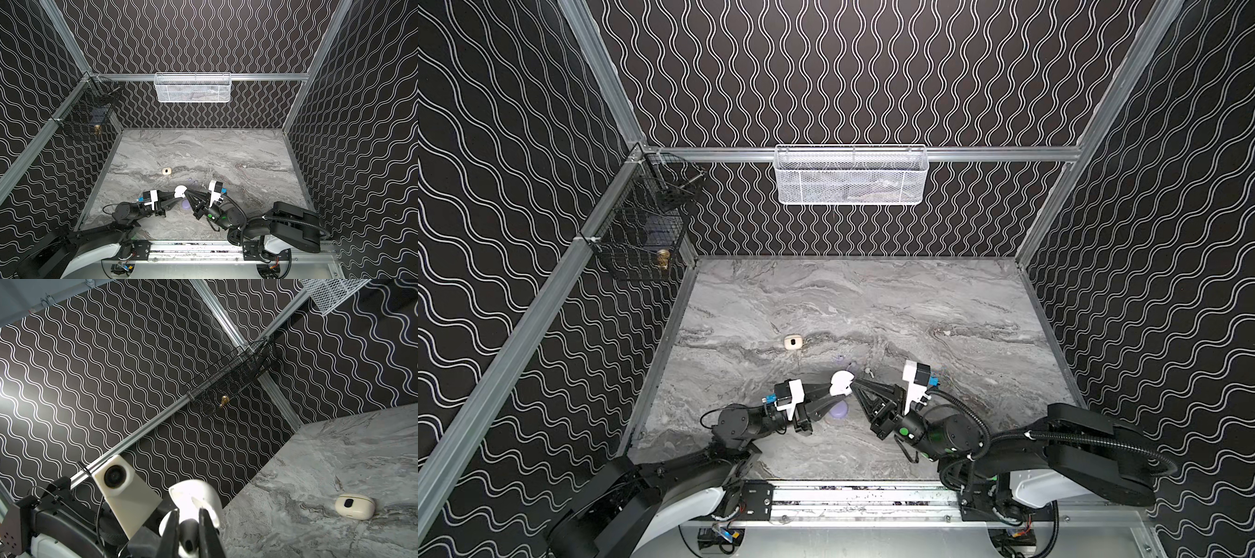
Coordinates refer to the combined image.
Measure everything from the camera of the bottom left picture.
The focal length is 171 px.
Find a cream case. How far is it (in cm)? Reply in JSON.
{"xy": [355, 507], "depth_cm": 29.7}
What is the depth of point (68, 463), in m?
0.581
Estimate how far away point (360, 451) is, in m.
0.418
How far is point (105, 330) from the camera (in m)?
0.679
